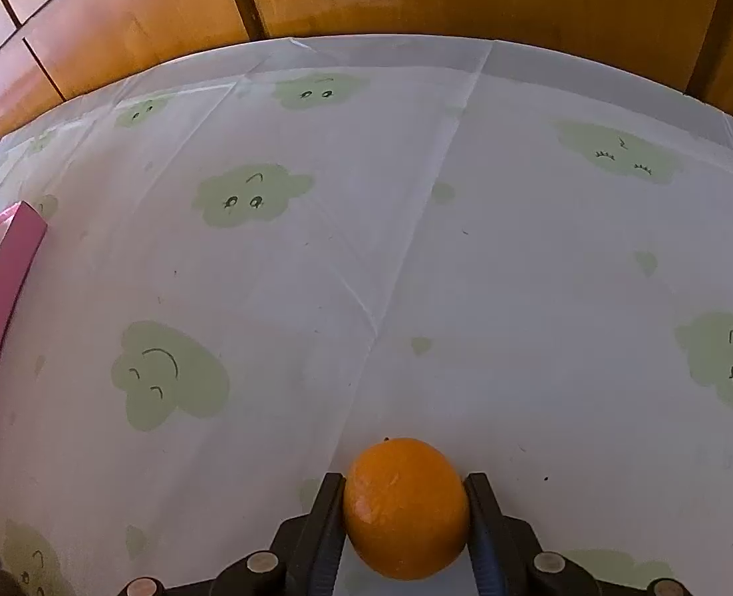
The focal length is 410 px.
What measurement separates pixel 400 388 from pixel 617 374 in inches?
3.02

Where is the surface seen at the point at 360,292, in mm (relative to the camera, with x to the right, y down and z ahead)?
(-2, -2, 153)

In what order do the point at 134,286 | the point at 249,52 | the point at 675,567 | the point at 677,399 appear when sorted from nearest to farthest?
the point at 675,567, the point at 677,399, the point at 134,286, the point at 249,52

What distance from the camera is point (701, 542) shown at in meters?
0.083

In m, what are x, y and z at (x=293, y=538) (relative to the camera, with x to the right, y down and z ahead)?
(-0.018, 0.054, 0.081)

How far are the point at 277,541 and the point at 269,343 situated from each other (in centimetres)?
7.9

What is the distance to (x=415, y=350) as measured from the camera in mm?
137

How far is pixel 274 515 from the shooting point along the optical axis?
0.116m

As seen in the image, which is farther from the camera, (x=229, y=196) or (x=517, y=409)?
(x=229, y=196)

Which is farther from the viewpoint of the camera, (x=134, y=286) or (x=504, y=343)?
(x=134, y=286)

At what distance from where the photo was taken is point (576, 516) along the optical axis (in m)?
0.100

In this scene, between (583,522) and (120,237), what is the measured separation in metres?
0.253

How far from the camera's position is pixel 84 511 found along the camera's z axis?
125mm

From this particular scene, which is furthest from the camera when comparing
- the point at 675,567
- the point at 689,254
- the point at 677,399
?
the point at 689,254

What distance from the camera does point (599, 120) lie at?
190 millimetres

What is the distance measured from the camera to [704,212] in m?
0.150

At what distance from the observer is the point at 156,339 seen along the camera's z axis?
16.0cm

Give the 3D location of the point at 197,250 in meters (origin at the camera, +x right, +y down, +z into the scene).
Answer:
(-0.080, -0.025, 0.181)

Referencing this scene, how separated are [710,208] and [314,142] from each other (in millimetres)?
208

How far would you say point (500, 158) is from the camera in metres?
0.179

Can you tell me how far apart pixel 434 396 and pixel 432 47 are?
0.245 metres

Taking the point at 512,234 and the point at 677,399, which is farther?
the point at 512,234

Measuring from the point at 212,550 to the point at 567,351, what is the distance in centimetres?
14.1
